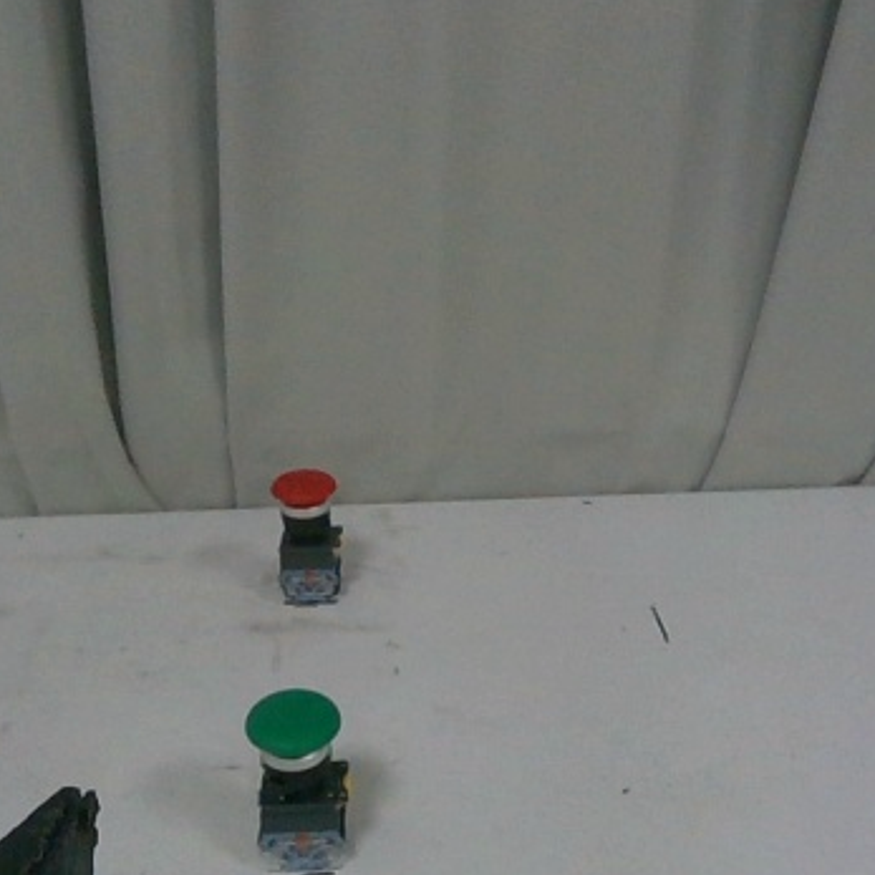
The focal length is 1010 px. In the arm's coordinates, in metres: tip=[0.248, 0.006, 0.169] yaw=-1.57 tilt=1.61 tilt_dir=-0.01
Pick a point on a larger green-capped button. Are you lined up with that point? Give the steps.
Larger green-capped button: at (296, 777)
Where the gripper would land if lowered vertically: below the image
Gap right in the image ≈ -0.048 m
Gap up in the image ≈ 0.234 m
Image right, in the arm's axes = (cos(yaw), sin(yaw)) = (cos(-1.57), sin(-1.57)) = (0.001, -1.000)
Image up, in the arm's axes = (-sin(yaw), cos(yaw)) = (1.000, 0.001)
Move = gap right × image right + gap up × image up = -0.048 × (0.001, -1.000) + 0.234 × (1.000, 0.001) = (0.234, 0.048) m
Target = tip + move = (0.248, 0.006) + (0.234, 0.048) = (0.482, 0.054) m
Length of the move = √(0.234² + 0.048²) = 0.239 m
Lined up (within 0.02 m)? 0.239 ≥ 0.02, so no
